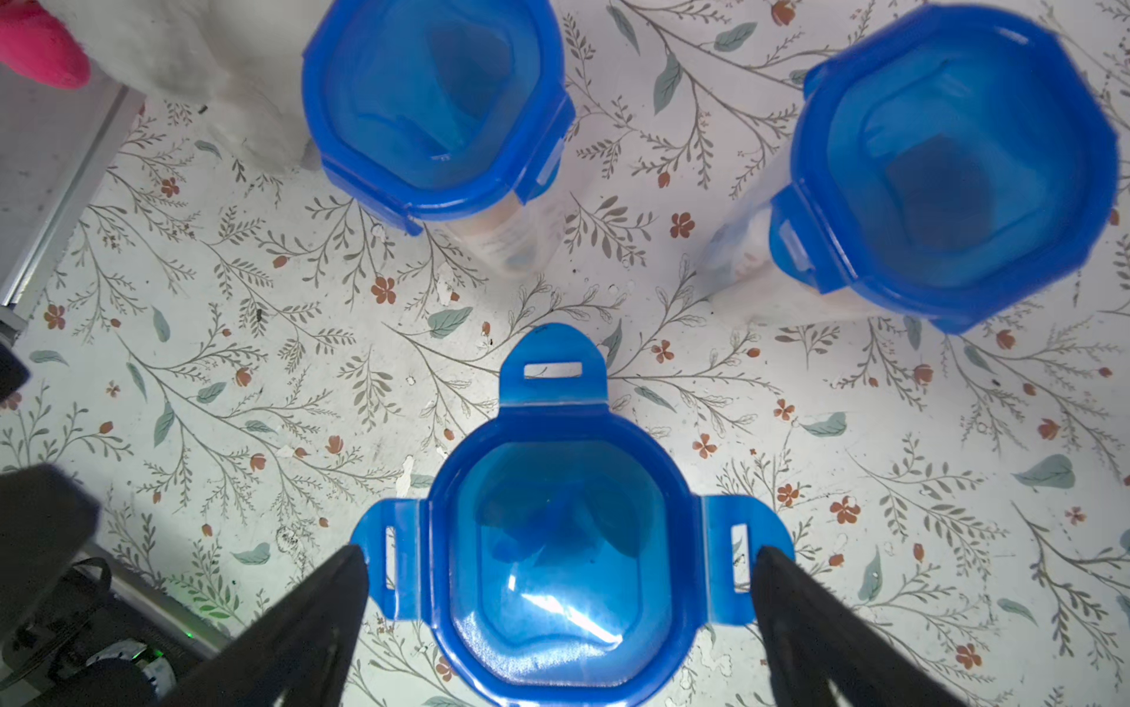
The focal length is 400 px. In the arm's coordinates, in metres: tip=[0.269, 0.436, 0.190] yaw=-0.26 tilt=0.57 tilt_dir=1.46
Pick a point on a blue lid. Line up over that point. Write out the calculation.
Blue lid: at (567, 555)
Spot straight below the gripper: (570, 539)
Offset right in the picture ≈ -0.001 m
Offset up in the picture ≈ -0.004 m
Picture right, in the arm's axes = (cos(yaw), sin(yaw)) = (cos(-0.26), sin(-0.26)) = (0.966, -0.257)
Picture up, in the arm's axes = (-sin(yaw), cos(yaw)) = (0.257, 0.966)
Move = offset right × picture right + offset up × picture up = -0.001 × (0.966, -0.257) + (-0.004) × (0.257, 0.966) = (-0.002, -0.004) m
New position = tip + move = (0.269, 0.436) + (-0.002, -0.004) = (0.267, 0.432) m
Distance to move = √((-0.002)² + (-0.004)²) = 0.004 m
Lined up to begin with (within 0.02 m)? 0.004 < 0.02, so yes
